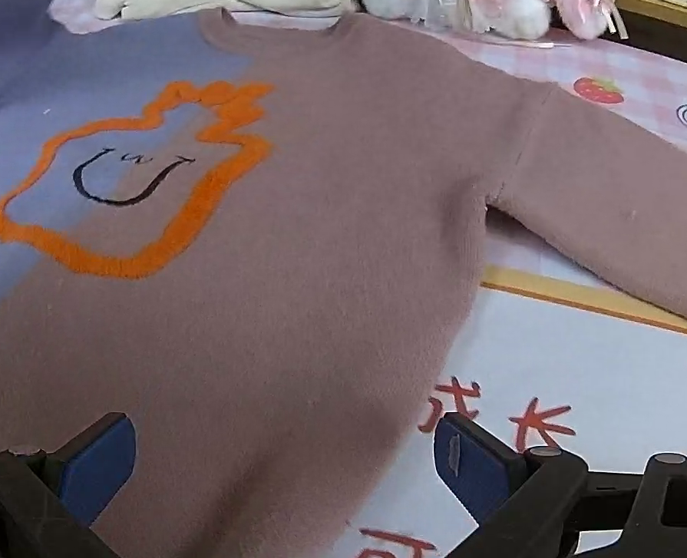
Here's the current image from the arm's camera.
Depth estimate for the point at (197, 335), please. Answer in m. 0.216 metres
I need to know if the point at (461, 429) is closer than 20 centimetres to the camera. yes
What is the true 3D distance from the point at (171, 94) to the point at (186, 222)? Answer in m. 0.141 metres
